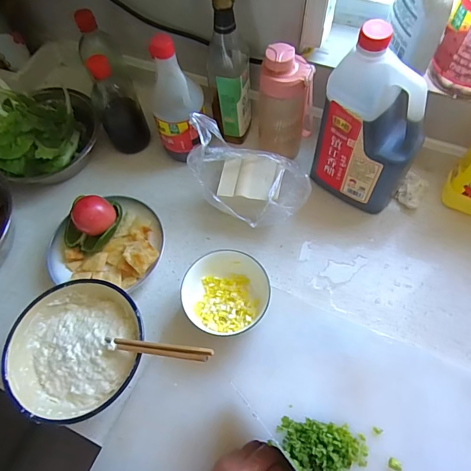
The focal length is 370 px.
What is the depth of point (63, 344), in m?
0.46
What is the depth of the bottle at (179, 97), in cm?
58.6
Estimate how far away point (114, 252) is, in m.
0.53
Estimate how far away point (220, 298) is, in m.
0.49
